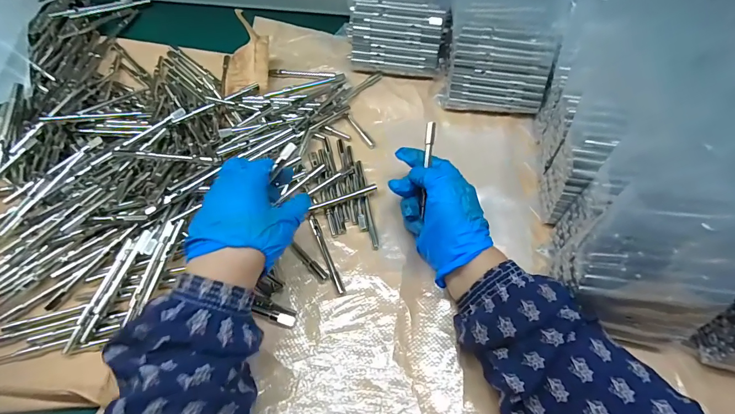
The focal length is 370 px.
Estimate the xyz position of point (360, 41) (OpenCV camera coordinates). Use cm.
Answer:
(-1.0, -21.7, 48.2)

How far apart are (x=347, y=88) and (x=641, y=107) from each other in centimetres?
33.3

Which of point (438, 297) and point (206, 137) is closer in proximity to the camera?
point (438, 297)

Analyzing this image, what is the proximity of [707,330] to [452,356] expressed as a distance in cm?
22.6

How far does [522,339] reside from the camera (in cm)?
29.0

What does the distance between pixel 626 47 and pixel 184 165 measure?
501mm

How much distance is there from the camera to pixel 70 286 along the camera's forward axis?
36.1 centimetres

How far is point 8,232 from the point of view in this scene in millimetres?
386

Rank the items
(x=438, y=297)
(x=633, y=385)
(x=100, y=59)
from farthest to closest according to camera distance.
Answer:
(x=100, y=59) → (x=438, y=297) → (x=633, y=385)

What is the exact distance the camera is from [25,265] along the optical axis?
1.228 ft

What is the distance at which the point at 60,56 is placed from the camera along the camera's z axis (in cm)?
50.3

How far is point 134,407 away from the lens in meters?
0.22

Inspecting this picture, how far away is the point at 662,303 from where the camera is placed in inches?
11.34

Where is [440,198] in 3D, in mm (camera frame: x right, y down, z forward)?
(65, -7, 328)

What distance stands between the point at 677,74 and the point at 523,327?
31.6 centimetres

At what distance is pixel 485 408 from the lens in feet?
1.04

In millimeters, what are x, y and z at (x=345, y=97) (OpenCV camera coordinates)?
(-29, -143, 481)

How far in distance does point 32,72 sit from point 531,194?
2.092 feet

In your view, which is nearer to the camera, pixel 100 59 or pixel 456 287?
pixel 456 287

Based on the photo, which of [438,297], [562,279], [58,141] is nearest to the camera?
[562,279]

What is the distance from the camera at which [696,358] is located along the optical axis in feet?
1.10

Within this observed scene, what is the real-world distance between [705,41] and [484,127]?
22.5 cm

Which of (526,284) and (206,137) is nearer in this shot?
(526,284)
